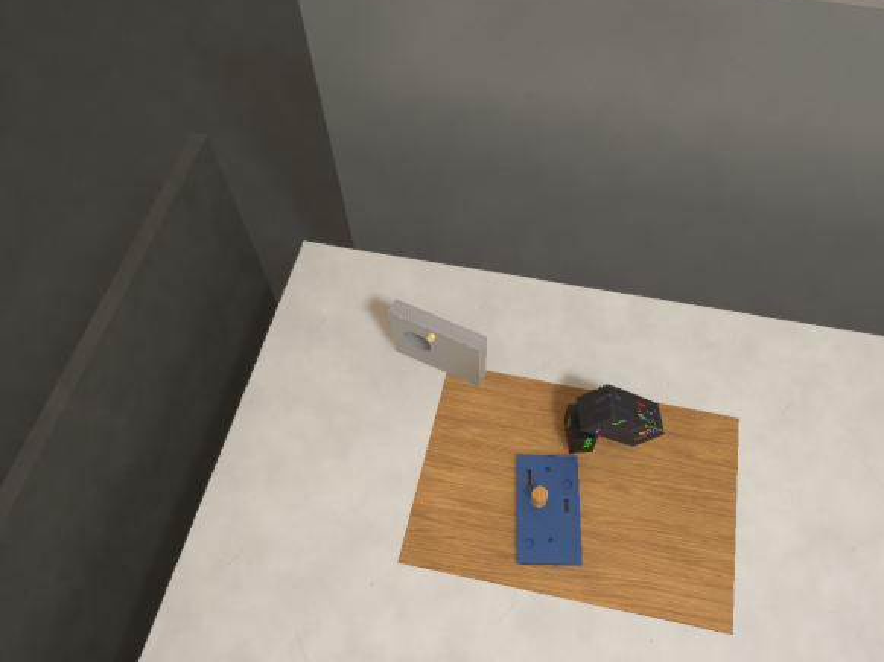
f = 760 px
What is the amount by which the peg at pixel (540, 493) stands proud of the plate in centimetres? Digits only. 2.2
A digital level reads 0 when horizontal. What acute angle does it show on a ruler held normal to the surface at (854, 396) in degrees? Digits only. 90
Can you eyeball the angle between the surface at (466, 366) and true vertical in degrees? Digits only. 0
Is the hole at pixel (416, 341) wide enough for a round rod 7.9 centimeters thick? No.
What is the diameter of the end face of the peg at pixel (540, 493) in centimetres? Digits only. 1.9
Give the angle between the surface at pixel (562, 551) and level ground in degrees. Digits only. 0
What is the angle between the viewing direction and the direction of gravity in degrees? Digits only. 30
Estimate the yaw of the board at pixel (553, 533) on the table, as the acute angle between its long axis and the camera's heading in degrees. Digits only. 7
